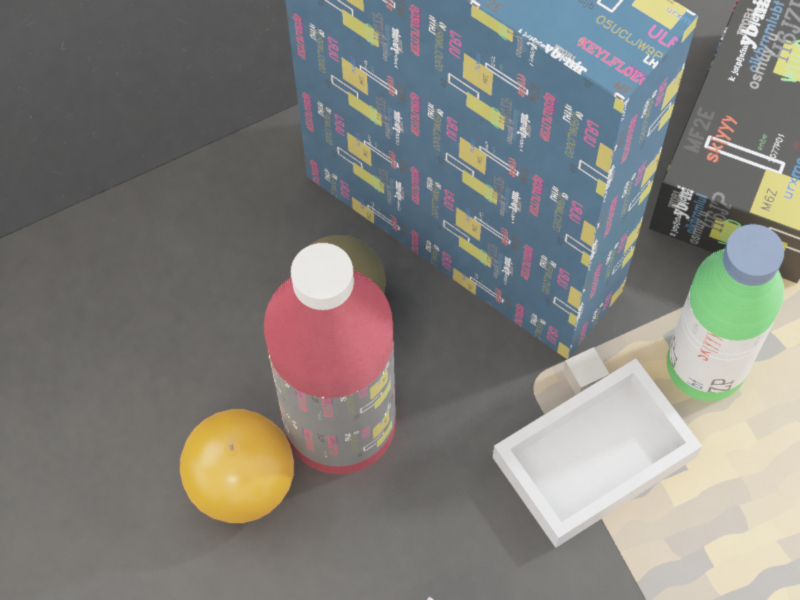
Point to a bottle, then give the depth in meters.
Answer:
(727, 315), 0.897 meters

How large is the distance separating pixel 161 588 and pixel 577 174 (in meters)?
0.351

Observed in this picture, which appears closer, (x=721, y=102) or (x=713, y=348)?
(x=713, y=348)

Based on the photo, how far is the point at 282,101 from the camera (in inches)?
54.60

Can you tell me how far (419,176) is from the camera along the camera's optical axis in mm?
949

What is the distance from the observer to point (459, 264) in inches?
39.80

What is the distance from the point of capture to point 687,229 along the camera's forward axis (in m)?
1.030

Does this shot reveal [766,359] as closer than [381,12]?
No

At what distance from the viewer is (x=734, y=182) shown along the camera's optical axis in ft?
3.251

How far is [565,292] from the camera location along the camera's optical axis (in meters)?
0.939

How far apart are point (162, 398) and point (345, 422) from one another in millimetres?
153

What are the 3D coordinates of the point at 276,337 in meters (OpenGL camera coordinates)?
(-0.064, -0.019, -0.850)

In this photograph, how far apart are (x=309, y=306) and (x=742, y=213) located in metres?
0.309

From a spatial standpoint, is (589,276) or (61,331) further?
(61,331)

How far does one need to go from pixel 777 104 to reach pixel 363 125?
26.2cm

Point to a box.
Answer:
[496, 137]

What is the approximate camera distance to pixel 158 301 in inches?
40.66

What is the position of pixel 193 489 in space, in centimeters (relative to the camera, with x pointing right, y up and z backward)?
(-11.7, -10.7, -93.6)

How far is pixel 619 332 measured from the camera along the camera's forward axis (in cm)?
102.2
